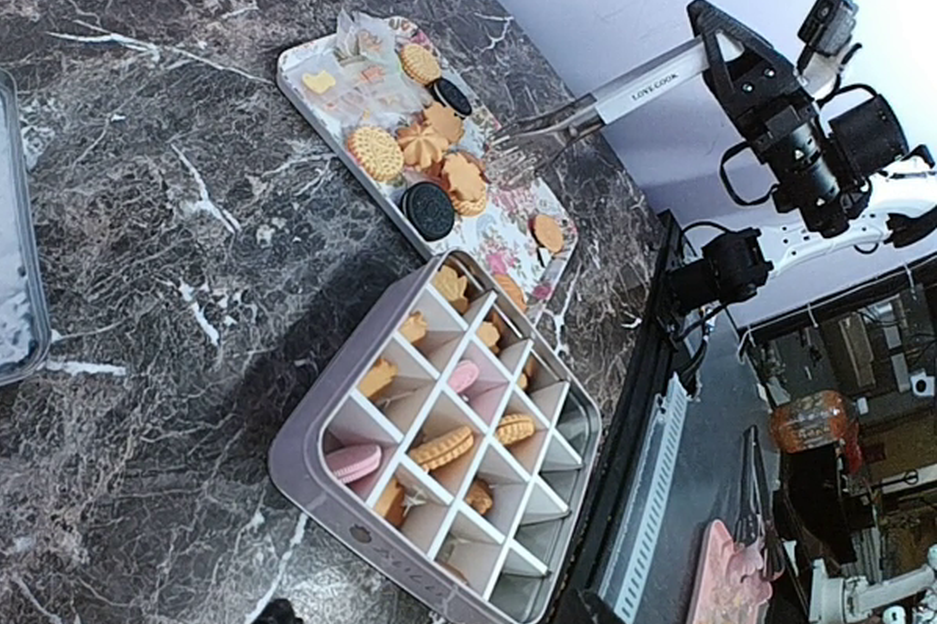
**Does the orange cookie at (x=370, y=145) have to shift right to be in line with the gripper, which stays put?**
yes

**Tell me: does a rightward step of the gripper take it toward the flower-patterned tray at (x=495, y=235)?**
yes

